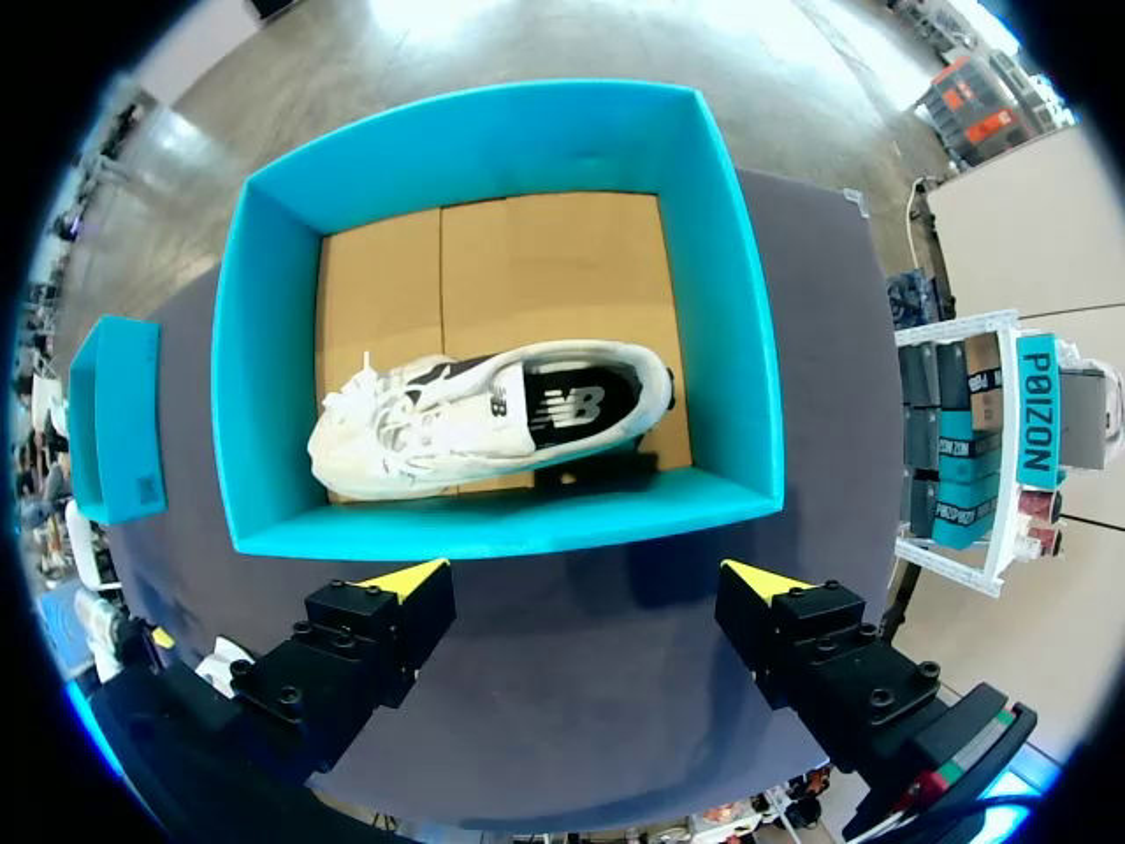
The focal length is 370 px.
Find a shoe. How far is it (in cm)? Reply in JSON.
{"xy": [419, 429], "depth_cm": 21.7}
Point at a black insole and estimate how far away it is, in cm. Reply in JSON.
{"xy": [575, 403], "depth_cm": 26.7}
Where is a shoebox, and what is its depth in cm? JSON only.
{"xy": [443, 157], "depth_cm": 22.3}
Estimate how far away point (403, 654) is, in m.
0.072
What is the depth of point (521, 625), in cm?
32.5
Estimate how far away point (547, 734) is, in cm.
33.5
